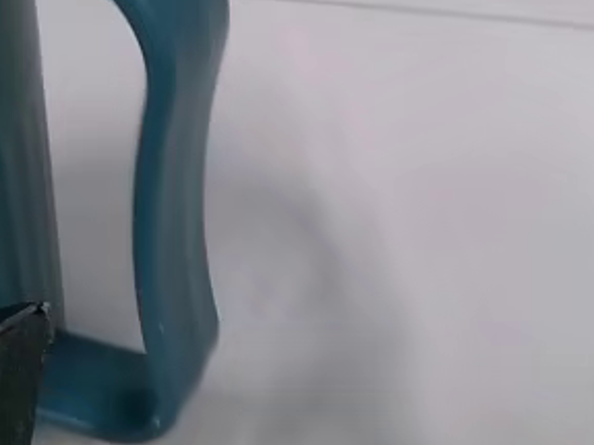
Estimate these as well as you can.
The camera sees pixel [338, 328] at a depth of 15.4 centimeters.
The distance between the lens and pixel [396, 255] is 17.4 centimeters.
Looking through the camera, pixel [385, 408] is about 13.9 centimeters away.
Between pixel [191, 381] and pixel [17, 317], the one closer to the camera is pixel [17, 317].
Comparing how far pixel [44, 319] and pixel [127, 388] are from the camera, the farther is pixel [127, 388].
